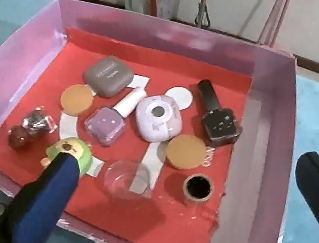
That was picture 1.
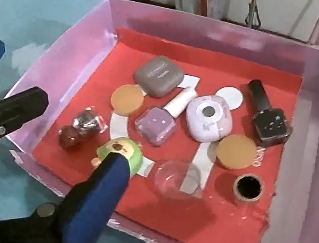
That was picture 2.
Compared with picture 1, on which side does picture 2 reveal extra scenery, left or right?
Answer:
left
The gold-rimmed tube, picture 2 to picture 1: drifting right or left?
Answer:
left
